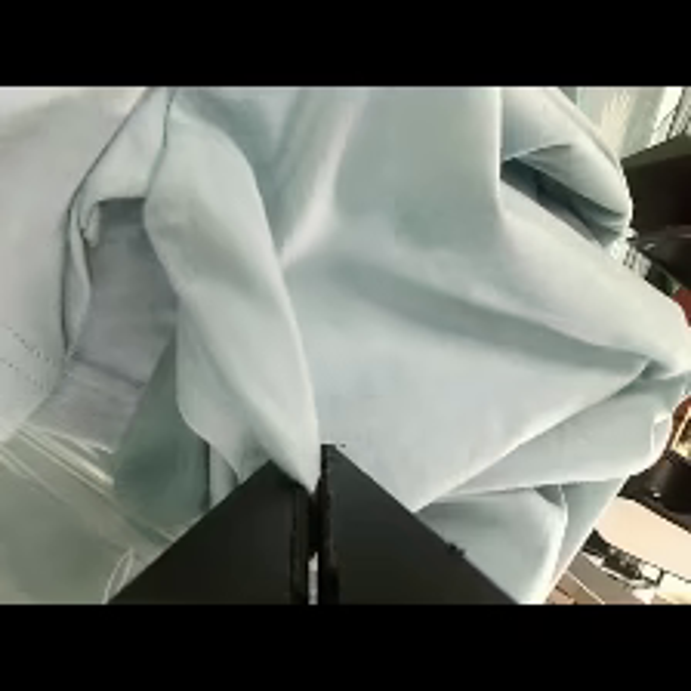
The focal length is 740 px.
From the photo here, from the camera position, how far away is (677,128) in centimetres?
79.0
